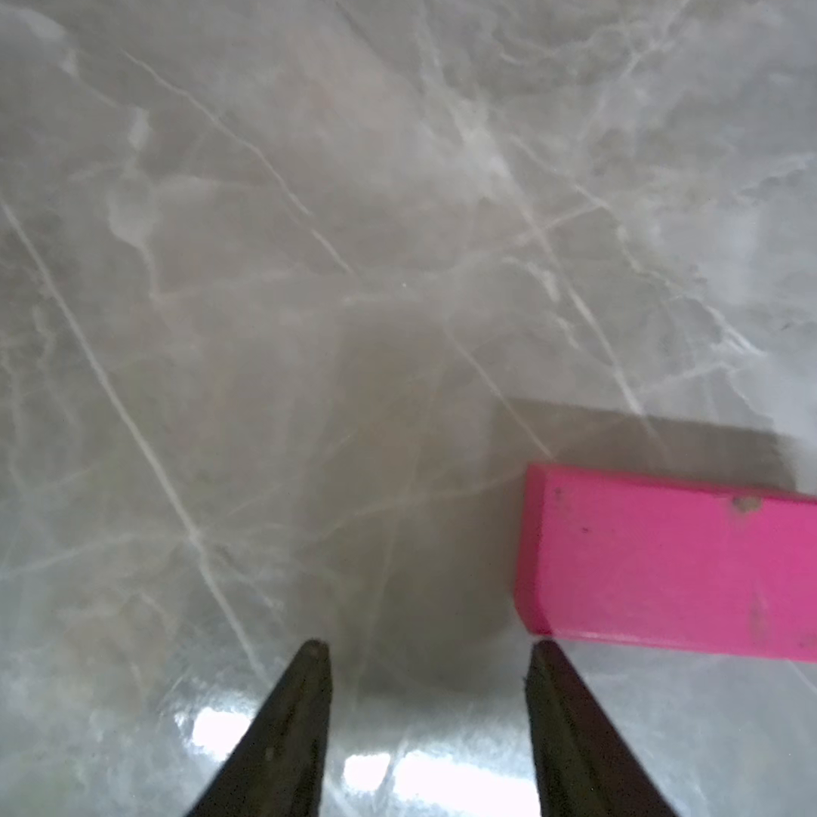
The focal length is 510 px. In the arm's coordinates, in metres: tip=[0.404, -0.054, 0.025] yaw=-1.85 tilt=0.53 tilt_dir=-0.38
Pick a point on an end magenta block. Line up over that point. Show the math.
End magenta block: at (685, 567)
Spot straight below the gripper: (424, 648)
Gap right in the picture ≈ 0.048 m
Gap up in the picture ≈ 0.019 m
Picture right, in the arm's axes = (cos(yaw), sin(yaw)) = (cos(-1.85), sin(-1.85)) = (-0.276, -0.961)
Picture up, in the arm's axes = (-sin(yaw), cos(yaw)) = (0.961, -0.276)
Move = gap right × picture right + gap up × picture up = 0.048 × (-0.276, -0.961) + 0.019 × (0.961, -0.276) = (0.005, -0.051) m
Target = tip + move = (0.404, -0.054) + (0.005, -0.051) = (0.409, -0.105) m
Distance to move = √(0.005² + (-0.051)²) = 0.051 m
Lined up before moving (within 0.02 m)? 0.051 ≥ 0.02, so no
